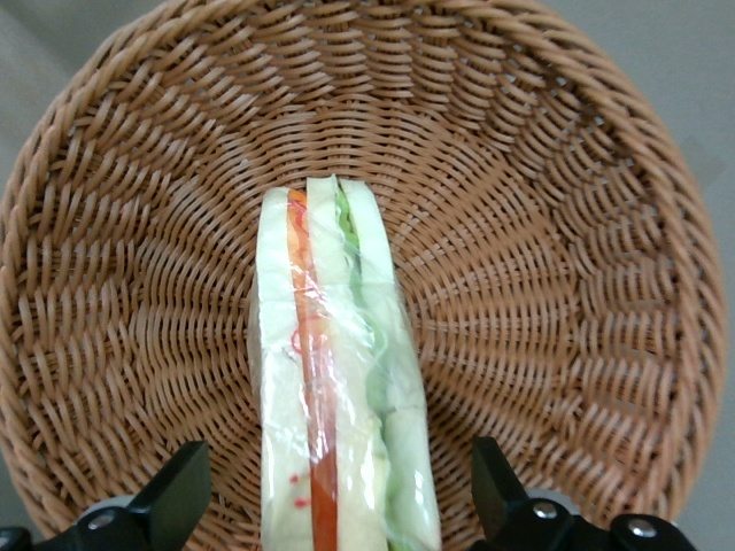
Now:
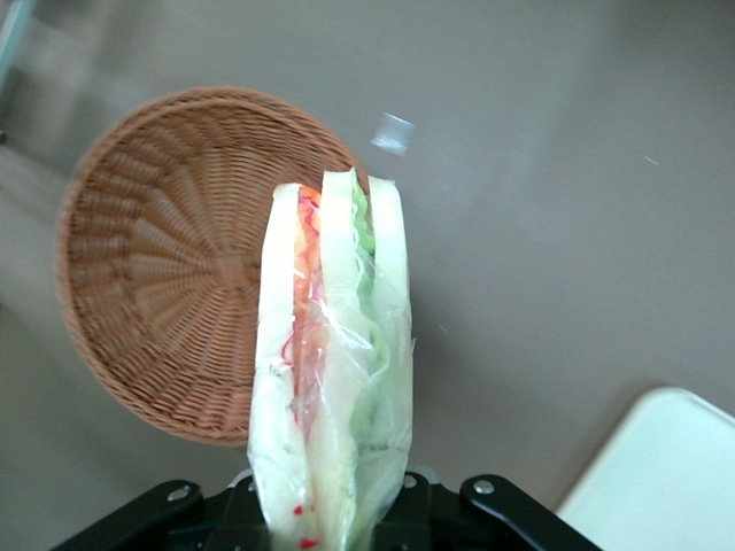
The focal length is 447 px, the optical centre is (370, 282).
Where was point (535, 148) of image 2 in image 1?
out of view
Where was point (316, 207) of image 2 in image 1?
moved
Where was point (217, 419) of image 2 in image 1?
out of view
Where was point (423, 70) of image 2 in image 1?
out of view
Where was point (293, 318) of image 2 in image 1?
moved
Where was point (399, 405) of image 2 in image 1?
moved
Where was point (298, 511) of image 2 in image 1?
moved
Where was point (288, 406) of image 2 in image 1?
moved
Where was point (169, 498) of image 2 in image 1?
on the gripper
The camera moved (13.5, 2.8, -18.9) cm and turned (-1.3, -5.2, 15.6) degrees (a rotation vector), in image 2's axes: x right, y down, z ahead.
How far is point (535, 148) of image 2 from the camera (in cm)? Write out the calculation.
Same point in image 1: out of view, so can't triangulate
Depth by eye ≈ 37.7 cm
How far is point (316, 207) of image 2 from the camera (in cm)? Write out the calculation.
Same point in image 1: it moved, so can't triangulate
Depth by eye ≈ 11.5 cm
